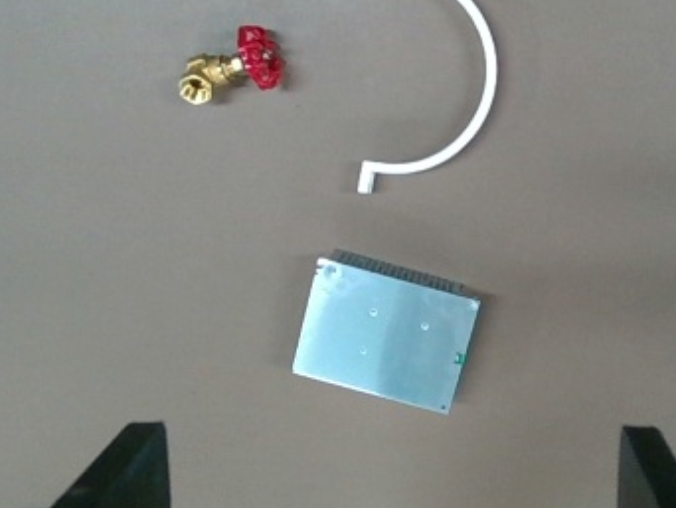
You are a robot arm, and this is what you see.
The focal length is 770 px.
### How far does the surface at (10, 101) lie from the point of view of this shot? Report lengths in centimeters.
Estimated at 65.9 cm.

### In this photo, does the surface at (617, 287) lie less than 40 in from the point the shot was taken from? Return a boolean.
True

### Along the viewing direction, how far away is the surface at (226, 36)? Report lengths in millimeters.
It's about 614 mm away.

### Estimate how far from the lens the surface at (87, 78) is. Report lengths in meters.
0.643 m.

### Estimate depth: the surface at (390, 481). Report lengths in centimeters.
The depth is 68.5 cm.

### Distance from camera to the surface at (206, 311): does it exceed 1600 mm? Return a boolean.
False

